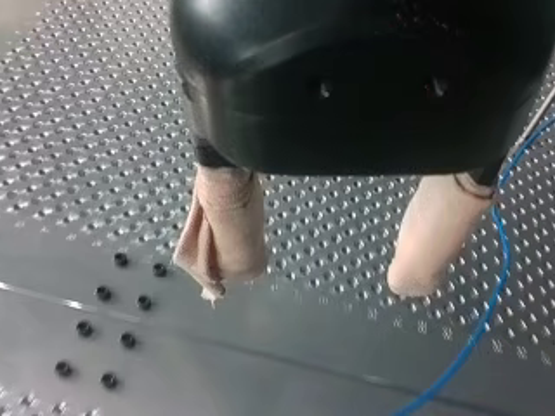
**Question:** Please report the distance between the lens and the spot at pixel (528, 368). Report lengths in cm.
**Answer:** 39.7 cm

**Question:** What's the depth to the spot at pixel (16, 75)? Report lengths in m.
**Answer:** 0.528 m

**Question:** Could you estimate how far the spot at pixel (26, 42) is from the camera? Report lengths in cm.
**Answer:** 56.2 cm

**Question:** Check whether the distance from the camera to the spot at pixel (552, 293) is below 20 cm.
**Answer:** No

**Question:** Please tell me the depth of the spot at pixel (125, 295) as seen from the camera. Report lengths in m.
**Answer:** 0.391 m

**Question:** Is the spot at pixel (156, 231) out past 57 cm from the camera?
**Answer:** No

